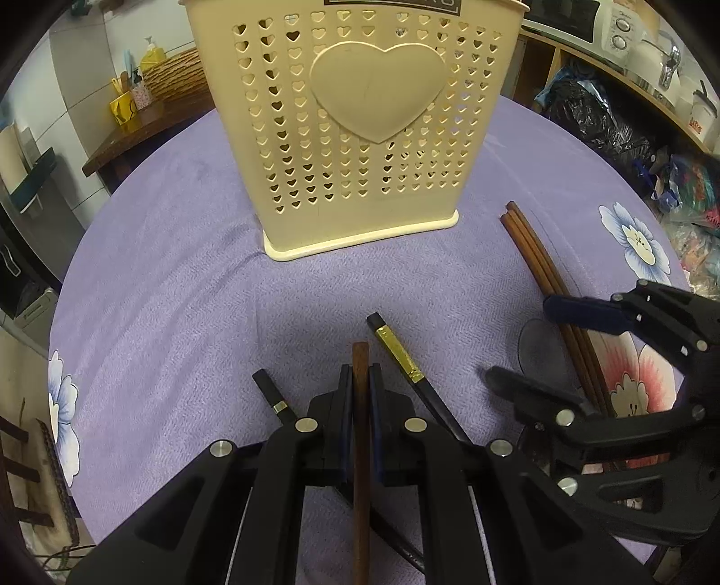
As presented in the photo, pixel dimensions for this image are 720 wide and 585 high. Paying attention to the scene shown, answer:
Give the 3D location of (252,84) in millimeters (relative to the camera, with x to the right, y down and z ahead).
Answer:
(-39, -78, 70)

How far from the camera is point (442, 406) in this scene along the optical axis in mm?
116

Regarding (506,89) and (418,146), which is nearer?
(418,146)

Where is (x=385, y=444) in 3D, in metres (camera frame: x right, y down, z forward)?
(0.008, 0.042, 0.074)

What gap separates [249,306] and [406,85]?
134 millimetres

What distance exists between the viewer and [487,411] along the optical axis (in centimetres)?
11.7

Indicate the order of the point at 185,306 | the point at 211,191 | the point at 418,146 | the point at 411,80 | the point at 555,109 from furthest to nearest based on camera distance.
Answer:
the point at 555,109 → the point at 211,191 → the point at 185,306 → the point at 418,146 → the point at 411,80

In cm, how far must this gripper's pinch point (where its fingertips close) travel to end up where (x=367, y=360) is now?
1.5

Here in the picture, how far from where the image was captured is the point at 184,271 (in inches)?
6.15

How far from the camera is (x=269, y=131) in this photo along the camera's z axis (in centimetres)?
9.1

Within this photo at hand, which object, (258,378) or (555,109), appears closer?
(258,378)

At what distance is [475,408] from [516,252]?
4.44 inches

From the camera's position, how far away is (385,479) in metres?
0.07

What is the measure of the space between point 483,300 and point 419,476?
11.1cm

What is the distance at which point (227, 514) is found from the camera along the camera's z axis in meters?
0.05

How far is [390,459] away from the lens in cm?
6.9

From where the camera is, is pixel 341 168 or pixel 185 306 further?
pixel 185 306

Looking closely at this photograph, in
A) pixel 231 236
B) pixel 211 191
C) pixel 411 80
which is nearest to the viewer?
pixel 411 80

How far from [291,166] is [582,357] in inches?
7.51

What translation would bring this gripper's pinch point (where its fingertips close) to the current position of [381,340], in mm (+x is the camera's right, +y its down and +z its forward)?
(11, -16, 2)

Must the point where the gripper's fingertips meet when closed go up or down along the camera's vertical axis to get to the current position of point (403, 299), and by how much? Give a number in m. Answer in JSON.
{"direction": "up", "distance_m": 0.036}

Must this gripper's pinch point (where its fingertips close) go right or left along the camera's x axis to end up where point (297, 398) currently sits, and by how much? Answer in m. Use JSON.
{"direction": "left", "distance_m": 0.029}

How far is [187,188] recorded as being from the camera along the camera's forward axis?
20.4 cm

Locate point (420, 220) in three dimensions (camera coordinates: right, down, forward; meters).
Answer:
(0.038, -0.052, 0.168)

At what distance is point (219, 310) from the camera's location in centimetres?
14.2

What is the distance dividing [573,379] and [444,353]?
0.09 meters

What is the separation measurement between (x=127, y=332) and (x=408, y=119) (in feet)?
0.67
